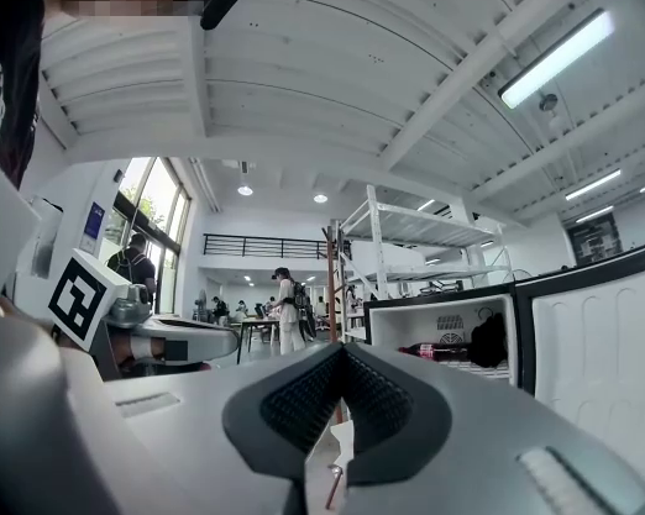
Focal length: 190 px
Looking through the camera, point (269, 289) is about 21 ft away.
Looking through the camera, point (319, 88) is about 4 ft away.
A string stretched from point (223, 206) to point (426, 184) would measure 22 ft.
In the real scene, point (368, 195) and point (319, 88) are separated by 3 ft, point to point.
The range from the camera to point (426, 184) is 7 ft.
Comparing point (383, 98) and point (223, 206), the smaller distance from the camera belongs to point (383, 98).
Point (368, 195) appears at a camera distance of 4 ft.
